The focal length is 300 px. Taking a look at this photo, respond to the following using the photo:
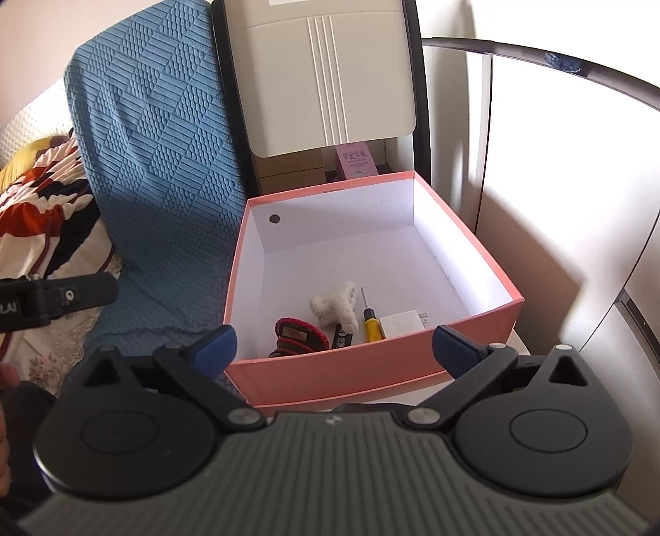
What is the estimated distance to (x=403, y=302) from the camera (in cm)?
45.1

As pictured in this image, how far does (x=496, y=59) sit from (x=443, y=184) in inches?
15.51

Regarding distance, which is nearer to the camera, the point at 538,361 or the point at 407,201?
the point at 538,361

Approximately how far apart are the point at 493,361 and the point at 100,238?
28.50 inches

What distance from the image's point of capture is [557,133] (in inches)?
12.55

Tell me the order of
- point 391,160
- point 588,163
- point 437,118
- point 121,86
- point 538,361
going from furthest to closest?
point 391,160
point 437,118
point 121,86
point 588,163
point 538,361

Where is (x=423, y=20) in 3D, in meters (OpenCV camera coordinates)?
(0.241, -0.635, 0.621)

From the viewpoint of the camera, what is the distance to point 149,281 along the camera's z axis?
21.98 inches

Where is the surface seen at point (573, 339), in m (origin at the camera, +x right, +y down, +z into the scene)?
(0.361, 0.129, 0.346)

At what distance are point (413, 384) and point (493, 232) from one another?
386mm

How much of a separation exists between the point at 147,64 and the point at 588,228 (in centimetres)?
74.3

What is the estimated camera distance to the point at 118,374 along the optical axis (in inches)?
2.44

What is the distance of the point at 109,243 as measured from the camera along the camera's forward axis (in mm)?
553

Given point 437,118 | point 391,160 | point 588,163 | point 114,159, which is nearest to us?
point 588,163

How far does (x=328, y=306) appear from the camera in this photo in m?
0.403

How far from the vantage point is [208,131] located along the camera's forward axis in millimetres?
471

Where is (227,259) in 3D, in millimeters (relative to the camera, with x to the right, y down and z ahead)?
(-213, 9, 581)

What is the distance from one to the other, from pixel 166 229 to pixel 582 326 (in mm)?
765

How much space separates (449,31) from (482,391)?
76.2cm

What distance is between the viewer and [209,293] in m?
0.514

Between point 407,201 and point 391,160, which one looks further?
point 391,160

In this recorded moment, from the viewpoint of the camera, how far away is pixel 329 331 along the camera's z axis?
1.372 feet

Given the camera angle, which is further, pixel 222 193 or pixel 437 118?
pixel 437 118
